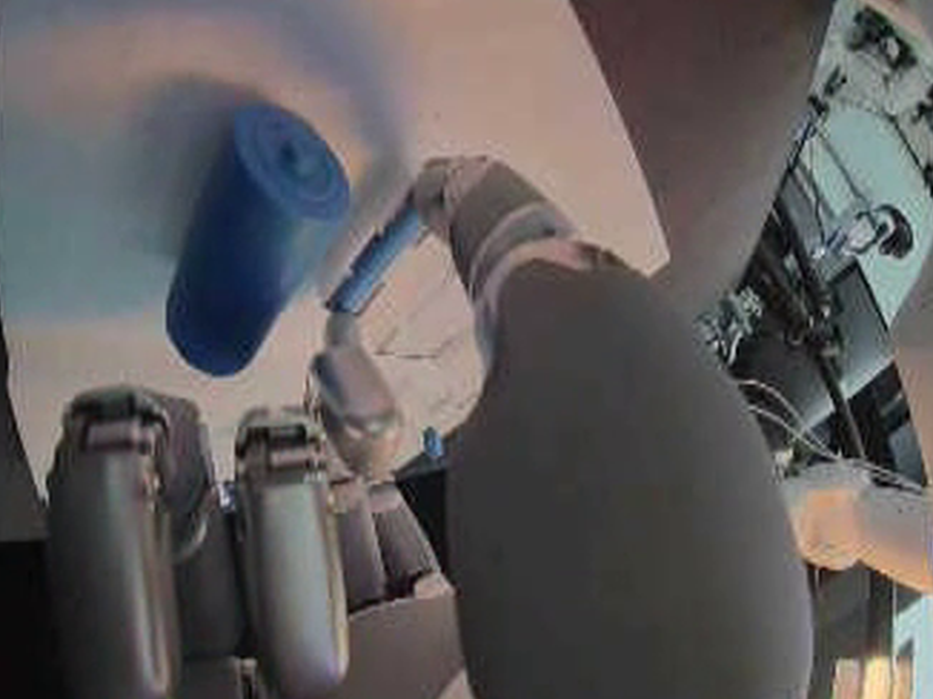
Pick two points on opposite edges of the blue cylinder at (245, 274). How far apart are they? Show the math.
Actual span ~ 6.4 cm
Edge pixels: (206, 373), (306, 123)
Apparent span = sqrt((306 - 206)**2 + (373 - 123)**2) = 269 px
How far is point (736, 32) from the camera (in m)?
0.126
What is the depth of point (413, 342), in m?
0.213
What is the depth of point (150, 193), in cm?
8.3
